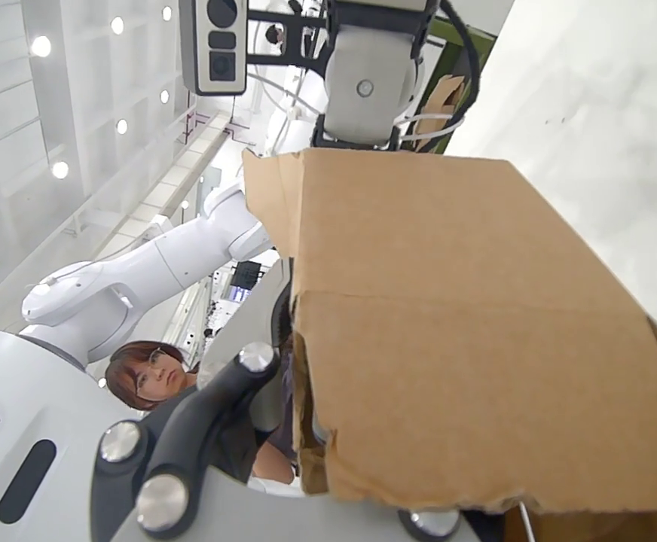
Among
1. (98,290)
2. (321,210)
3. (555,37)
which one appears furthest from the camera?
(98,290)

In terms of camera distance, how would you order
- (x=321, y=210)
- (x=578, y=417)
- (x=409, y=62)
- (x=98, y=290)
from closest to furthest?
(x=578, y=417) < (x=321, y=210) < (x=409, y=62) < (x=98, y=290)

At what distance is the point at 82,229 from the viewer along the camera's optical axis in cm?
513.0

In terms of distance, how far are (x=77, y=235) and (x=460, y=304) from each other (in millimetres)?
6198

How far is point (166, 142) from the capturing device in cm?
633.9

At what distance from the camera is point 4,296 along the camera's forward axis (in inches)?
159.52

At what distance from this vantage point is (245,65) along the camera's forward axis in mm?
209

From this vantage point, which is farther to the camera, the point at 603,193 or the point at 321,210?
the point at 603,193

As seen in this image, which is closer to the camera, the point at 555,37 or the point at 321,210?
the point at 321,210

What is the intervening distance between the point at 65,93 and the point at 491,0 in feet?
16.472

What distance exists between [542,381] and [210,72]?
0.736 ft

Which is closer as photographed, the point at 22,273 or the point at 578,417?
the point at 578,417

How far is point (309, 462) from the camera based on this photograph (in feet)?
0.221

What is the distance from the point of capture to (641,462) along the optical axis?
61mm

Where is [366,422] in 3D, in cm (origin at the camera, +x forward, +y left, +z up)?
(6.1, -0.6, -2.5)

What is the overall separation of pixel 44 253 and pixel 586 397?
230.59 inches

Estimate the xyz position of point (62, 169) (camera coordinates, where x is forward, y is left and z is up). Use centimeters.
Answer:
(453.8, 366.4, 139.3)

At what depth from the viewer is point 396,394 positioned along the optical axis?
0.065 m

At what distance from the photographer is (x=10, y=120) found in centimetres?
373.0

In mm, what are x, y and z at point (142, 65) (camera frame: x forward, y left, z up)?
(5269, 2995, 3290)

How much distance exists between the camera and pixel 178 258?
1.526 ft

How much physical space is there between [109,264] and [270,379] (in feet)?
1.574

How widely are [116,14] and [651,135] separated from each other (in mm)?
6362
